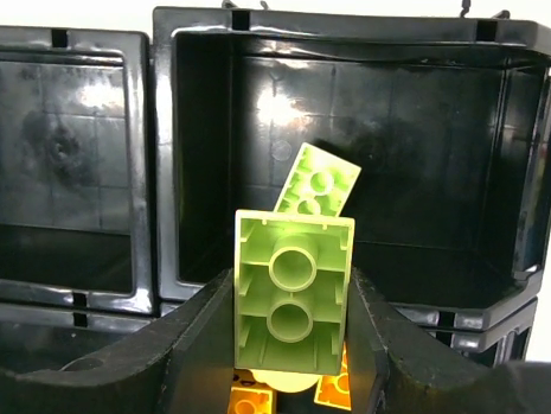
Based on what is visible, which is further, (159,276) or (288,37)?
(159,276)

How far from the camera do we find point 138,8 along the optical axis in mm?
258

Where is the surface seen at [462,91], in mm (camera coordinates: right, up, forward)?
(98, 60, 237)

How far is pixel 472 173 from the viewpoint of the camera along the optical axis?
245 mm

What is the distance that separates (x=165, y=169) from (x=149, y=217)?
23 millimetres

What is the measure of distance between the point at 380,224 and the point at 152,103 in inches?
5.50

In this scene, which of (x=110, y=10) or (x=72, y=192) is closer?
(x=110, y=10)

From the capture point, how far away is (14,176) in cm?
29.3

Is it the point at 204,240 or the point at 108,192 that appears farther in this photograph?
the point at 108,192

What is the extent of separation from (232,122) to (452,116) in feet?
0.389

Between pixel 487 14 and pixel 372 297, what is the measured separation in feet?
0.608

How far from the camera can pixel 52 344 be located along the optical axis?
1.038ft

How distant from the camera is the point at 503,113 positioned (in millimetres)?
232

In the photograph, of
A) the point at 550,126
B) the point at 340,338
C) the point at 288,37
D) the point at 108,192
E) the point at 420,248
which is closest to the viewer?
the point at 340,338

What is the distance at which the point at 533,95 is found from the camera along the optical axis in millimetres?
200

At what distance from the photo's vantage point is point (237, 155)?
0.870 feet

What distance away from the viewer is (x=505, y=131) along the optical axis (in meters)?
0.226

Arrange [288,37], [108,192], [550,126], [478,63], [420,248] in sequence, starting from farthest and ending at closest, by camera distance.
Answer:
[108,192]
[420,248]
[478,63]
[550,126]
[288,37]

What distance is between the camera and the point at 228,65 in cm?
25.0

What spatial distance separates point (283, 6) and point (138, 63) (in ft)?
0.318

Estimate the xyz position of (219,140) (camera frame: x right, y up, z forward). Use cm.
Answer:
(-2.9, 3.4, 24.6)

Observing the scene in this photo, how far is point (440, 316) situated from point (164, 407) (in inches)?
5.66

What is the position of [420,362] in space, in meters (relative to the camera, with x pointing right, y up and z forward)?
(0.023, -0.025, 0.073)
